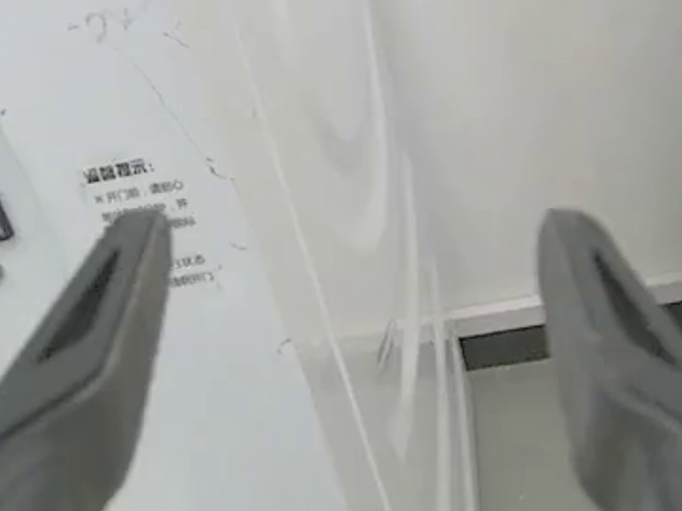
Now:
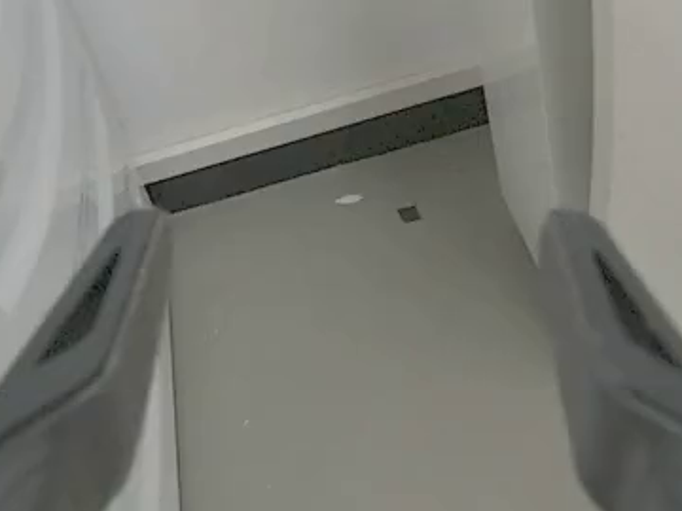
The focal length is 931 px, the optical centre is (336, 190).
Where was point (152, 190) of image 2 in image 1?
[466, 344]
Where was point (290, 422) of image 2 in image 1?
out of view
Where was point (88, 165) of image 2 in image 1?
[430, 316]
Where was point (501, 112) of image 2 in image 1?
out of view
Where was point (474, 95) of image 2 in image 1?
out of view
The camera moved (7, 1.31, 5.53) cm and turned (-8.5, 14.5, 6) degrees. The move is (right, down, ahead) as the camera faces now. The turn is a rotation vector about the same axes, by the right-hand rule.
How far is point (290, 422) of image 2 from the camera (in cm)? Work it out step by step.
Match in image 1: out of view, so can't triangulate
Estimated depth ≈ 68.5 cm
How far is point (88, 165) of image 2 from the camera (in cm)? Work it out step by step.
Match in image 1: (430, 316)
Lens distortion: small
With the camera's turn undone = (430, 316) rotated by (8.5, -14.5, -6) degrees = (199, 179)
Shift in x = 199 - 88 = 111 px
Pixels from centre = 199 - 336 = -137 px
Depth = (focal length * move right - pixels from centre * move ahead) / shift = (931 * 7 - (-137) * 5.53) / 111 = (6517 - (-757.61)) / 111 = 7274.61 / 111 = 65.5 cm
